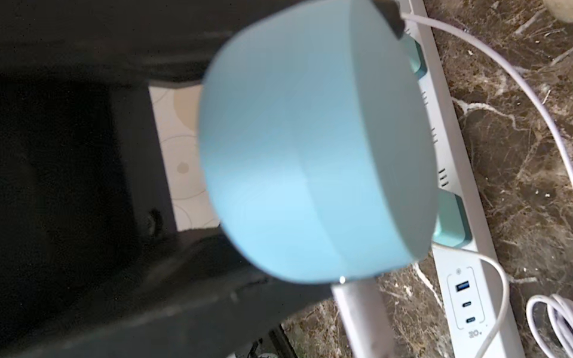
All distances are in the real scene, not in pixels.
pixel [567, 124] ↔ pixel [55, 297] distance	13 inches.
sensor-to-pixel [164, 238] distance	5 inches.
pixel [303, 70] depth estimate	2 inches.
distance from camera to pixel [55, 297]	4 inches.
depth at pixel [147, 0]	3 inches.
pixel [567, 124] depth	11 inches.
